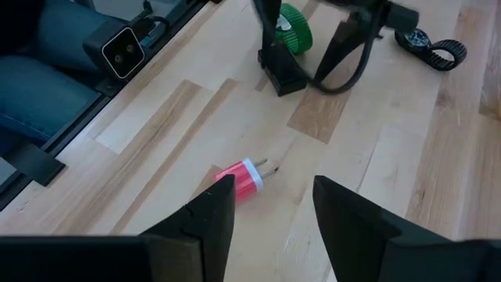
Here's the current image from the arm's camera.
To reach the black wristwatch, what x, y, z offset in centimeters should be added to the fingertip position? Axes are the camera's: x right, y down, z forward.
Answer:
(19.1, -14.0, 19.8)
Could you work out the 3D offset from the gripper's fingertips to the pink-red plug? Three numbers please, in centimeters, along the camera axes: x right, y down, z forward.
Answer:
(-1.6, 0.5, 10.5)
